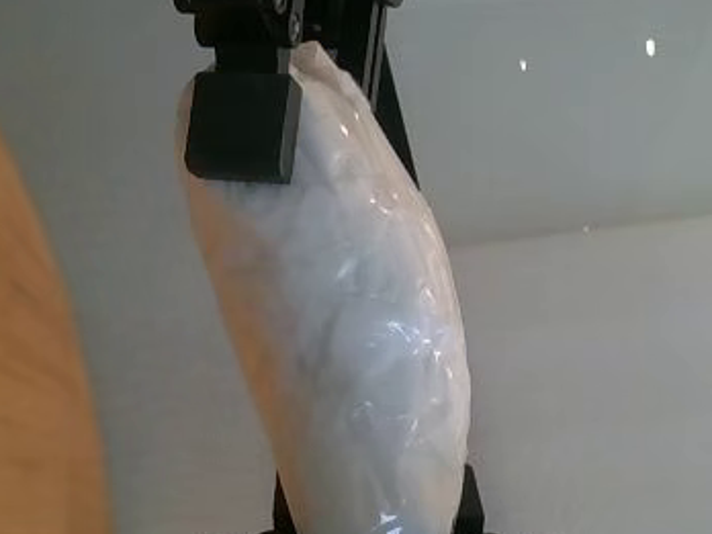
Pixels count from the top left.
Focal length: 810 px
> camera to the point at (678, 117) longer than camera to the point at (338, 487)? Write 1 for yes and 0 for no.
1
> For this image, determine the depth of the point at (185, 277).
30.7 inches.
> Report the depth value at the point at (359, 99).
6.5 inches.
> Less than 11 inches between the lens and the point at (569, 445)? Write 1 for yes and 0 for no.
0
